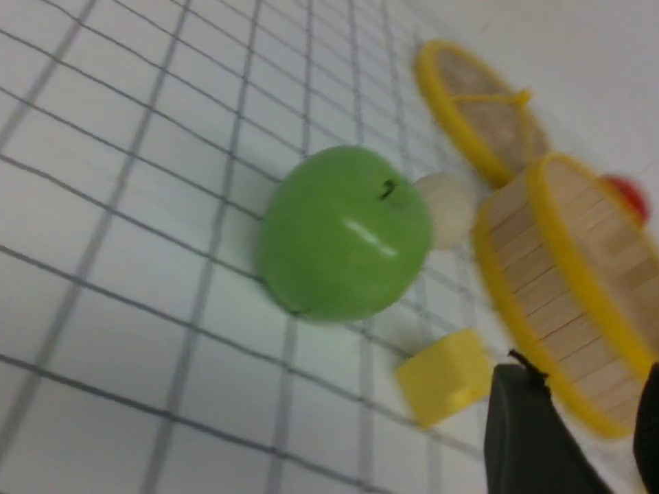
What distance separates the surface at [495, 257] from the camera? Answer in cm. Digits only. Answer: 43.9
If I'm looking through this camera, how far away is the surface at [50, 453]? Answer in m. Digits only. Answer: 0.185
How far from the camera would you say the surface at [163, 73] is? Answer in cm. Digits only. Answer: 33.6
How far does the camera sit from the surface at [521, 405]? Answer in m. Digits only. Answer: 0.097
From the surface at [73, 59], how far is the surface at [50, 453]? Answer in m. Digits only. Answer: 0.186
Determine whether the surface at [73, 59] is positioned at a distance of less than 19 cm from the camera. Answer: no
